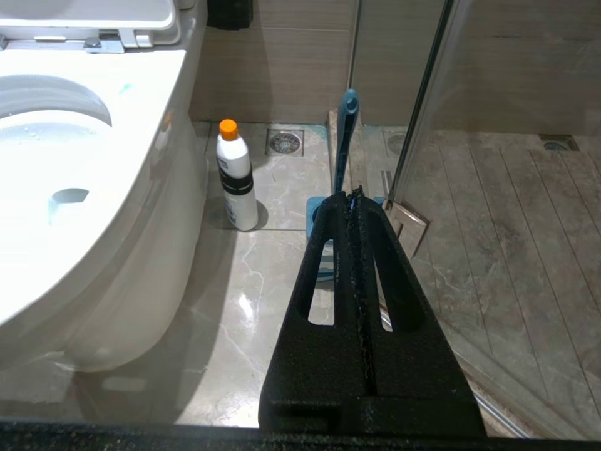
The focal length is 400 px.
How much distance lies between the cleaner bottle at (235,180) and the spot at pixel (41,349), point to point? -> About 44 cm.
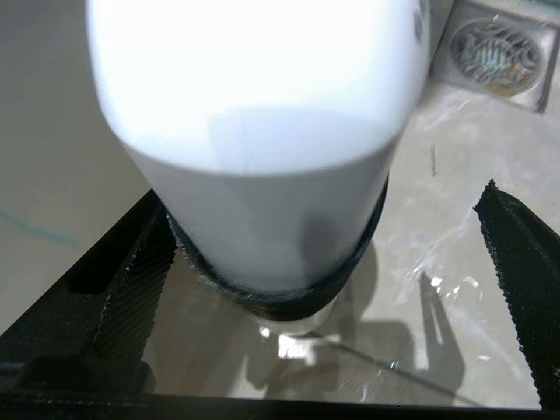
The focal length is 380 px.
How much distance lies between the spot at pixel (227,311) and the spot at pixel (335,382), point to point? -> About 8 cm.
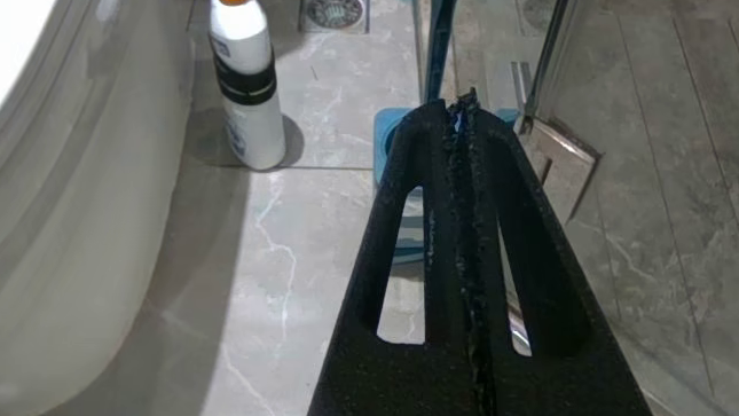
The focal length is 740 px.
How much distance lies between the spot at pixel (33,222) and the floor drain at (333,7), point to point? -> About 67 cm.
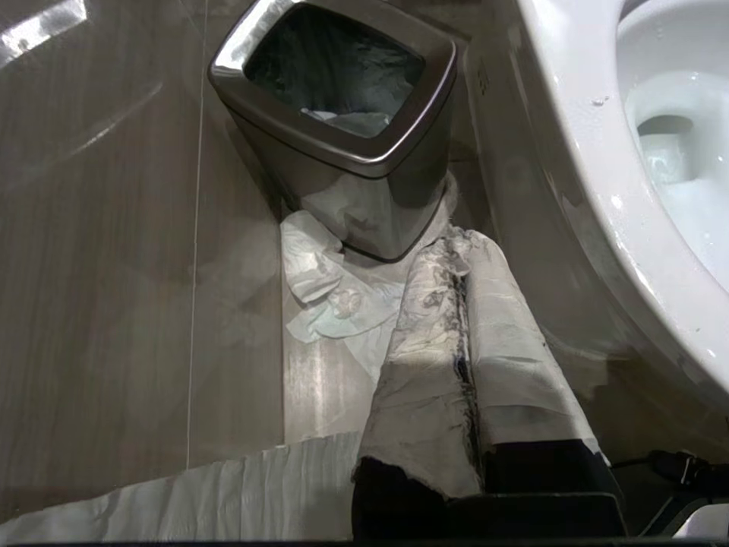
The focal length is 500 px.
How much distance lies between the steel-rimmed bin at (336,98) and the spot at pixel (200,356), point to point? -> About 36 cm.
